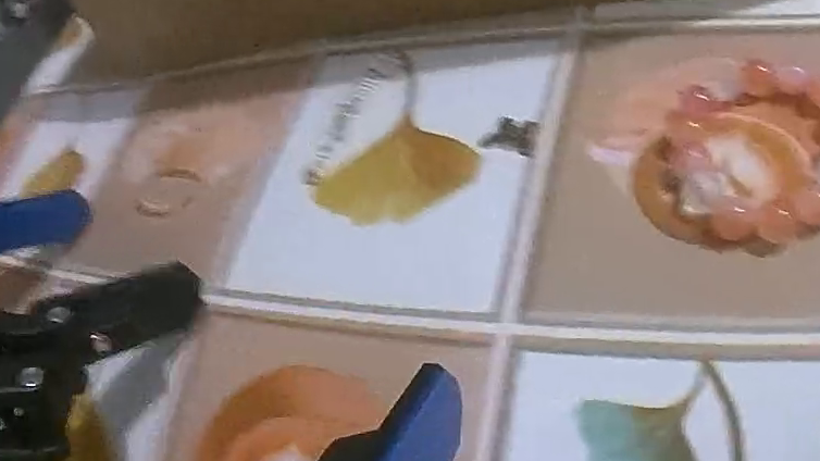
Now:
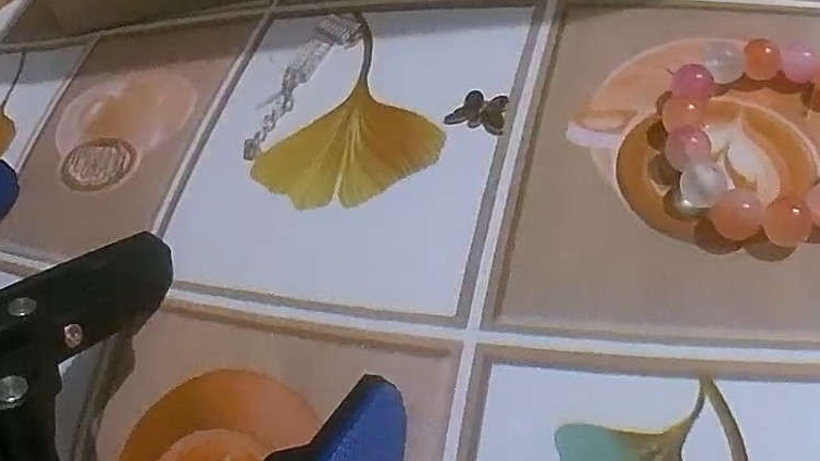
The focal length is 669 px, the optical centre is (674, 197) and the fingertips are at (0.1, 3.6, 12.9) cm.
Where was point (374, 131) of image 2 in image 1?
[418, 156]
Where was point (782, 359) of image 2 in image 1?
[774, 341]
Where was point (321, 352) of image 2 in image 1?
[377, 348]
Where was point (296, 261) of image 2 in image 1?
[354, 271]
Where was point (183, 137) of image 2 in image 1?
[247, 167]
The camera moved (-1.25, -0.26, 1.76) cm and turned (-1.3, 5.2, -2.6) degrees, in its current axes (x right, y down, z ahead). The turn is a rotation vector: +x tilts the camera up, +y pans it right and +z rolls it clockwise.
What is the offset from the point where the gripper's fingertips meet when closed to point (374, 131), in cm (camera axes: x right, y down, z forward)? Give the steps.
Match in image 1: (418, 156)
Lens distortion: too large to triangulate
Depth by eye ≈ 15.0 cm
Right of the camera ≈ -7.3 cm
Down from the camera ≈ -1.6 cm
From the fingertips = (right, down, depth) - fingertips = (-7.3, -1.6, 15.0) - (0.1, 3.6, 12.9) = (-7.4, -5.2, 2.1) cm
Is that point where the fingertips would close? no
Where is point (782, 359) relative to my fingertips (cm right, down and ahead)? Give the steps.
Match in image 1: (774, 341)
Lens distortion: small
Corrected for the turn = (774, 341) rotated by (1.3, -5.2, 2.6) degrees = (706, 327)
Disparity in x = 706 - 782 = -76 px
Pixels from centre = 706 - 674 = 32 px
Depth = (focal length × move right - pixels from centre × move ahead) / disparity = (669 × (-1.25) - 32 × 1.76) / (-76) = (-836.25 - 56.32) / (-76) = -892.57 / (-76) = 11.7 cm
Right of the camera = (x - centre x) × depth / focal length = (782 - 674) × 11.7 / 669 = 1.9 cm
Down from the camera = (y - centre y) × depth / focal length = (359 - 197) × 11.7 / 669 = 2.8 cm
From the fingertips = (right, down, depth) - fingertips = (1.9, 2.8, 11.7) - (0.1, 3.6, 12.9) = (1.8, -0.8, -1.2) cm
Is that point where the fingertips would close? maybe
